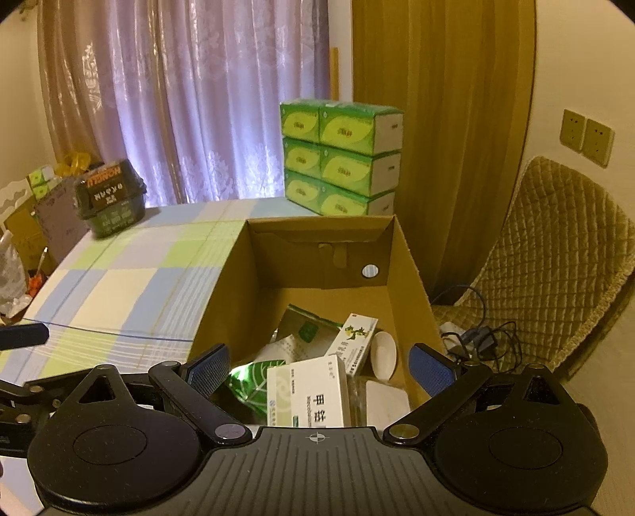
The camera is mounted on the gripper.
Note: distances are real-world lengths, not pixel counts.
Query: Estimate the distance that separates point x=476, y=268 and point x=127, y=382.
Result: 102.4 cm
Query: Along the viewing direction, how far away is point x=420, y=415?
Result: 6.3 cm
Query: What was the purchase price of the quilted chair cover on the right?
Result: The photo cannot show its price.
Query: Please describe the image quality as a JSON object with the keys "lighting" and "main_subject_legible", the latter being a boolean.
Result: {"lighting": "indoor, with light coming through the curtains", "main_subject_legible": true}
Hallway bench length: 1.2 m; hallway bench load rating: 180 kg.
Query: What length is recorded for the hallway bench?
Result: 1.2 m
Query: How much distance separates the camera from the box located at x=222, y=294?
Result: 31.4 cm
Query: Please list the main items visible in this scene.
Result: Cardboard box, packages, table, checked tablecloth, curtains, chair, wall sockets, cables, gripper
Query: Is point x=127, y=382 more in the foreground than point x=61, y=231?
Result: Yes
